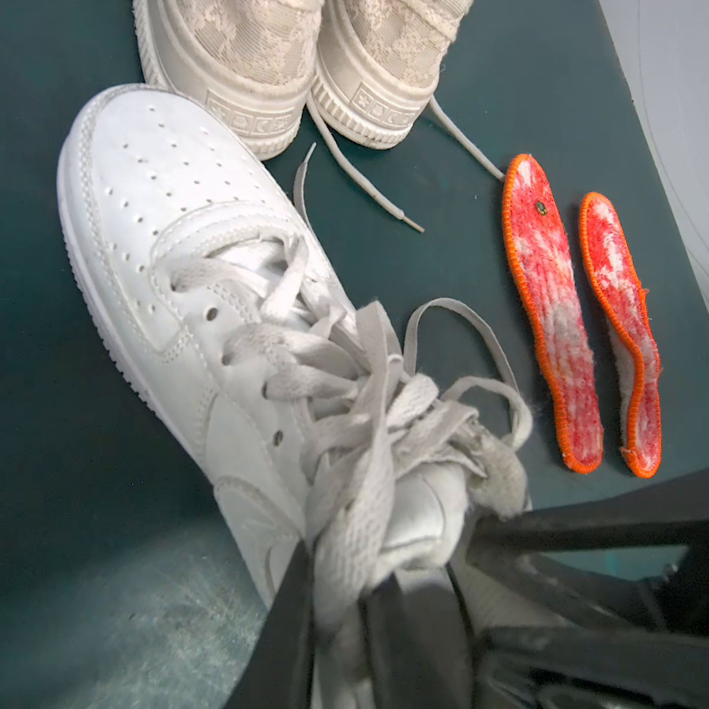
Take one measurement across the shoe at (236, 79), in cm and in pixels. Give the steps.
Real size ≈ 7.6 cm
Opposite edges: (145, 79), (312, 79)
Size in pixels = 312 - 145 = 167 px
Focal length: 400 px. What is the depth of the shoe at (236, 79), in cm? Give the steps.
Depth = focal length * real size / size in pixels = 400 * 7.6 / 167 = 18.2 cm
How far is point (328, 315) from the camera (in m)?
0.123
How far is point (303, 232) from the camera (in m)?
0.145
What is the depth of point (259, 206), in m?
0.145
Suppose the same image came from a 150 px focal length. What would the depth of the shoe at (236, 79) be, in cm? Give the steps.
Depth = focal length * real size / size in pixels = 150 * 7.6 / 167 = 6.8 cm
